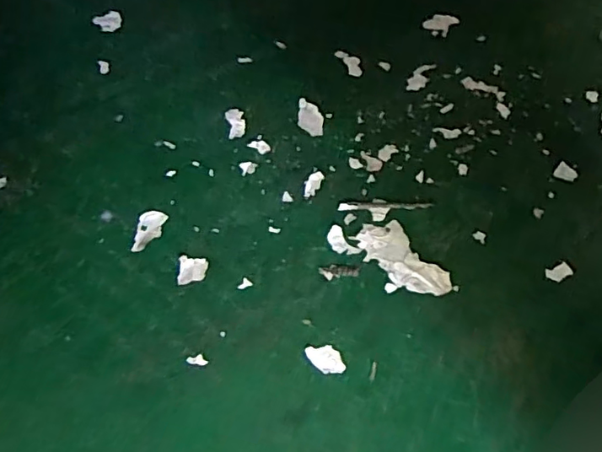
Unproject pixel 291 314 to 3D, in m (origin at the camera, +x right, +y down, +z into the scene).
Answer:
(-0.009, 0.086, 0.554)

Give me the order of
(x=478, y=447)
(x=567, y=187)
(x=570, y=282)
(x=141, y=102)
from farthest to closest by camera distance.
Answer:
(x=141, y=102), (x=567, y=187), (x=570, y=282), (x=478, y=447)

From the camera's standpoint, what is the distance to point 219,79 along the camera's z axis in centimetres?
71.9

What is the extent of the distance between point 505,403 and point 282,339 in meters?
0.21

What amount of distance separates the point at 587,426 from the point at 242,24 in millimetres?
606

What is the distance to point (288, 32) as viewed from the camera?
0.75 meters

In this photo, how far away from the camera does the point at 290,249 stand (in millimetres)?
591

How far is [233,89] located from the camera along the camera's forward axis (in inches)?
27.91

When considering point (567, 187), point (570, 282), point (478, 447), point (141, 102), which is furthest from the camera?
point (141, 102)

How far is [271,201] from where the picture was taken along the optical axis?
0.62 metres

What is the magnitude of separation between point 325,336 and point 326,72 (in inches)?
13.61

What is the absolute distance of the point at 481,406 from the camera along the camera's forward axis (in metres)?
0.50

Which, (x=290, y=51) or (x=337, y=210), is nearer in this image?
(x=337, y=210)

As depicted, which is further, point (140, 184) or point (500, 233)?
point (140, 184)

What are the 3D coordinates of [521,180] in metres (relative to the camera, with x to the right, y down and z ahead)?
(0.237, -0.049, 0.614)

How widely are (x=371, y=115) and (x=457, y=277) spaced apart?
8.73 inches

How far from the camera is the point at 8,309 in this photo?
0.57 metres

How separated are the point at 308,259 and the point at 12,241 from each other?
31.8 cm

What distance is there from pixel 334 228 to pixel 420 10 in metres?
0.34

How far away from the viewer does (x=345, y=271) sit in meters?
0.57

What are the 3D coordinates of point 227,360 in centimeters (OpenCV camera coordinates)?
(-6.9, 12.6, 53.6)

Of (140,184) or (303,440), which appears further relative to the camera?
(140,184)

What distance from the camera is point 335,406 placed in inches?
20.09
